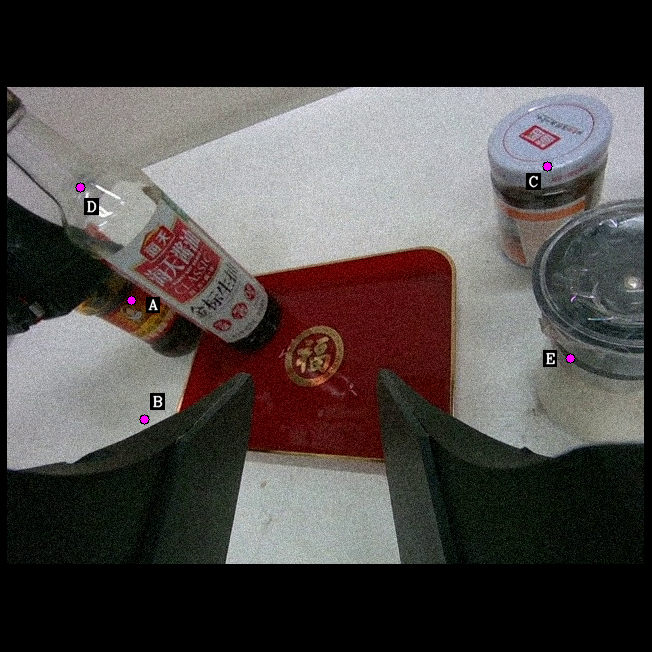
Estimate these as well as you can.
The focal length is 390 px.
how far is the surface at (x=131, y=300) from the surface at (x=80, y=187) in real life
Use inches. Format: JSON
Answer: {"result_in": 4.7}
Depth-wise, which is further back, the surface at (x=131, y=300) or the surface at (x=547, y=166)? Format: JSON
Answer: {"result": "surface at (x=131, y=300)"}
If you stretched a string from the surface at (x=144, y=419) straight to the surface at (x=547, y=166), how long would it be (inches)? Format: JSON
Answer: {"result_in": 15.6}
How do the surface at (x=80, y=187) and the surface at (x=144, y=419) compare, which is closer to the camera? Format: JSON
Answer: {"result": "surface at (x=80, y=187)"}
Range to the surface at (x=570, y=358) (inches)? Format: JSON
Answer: {"result_in": 6.2}
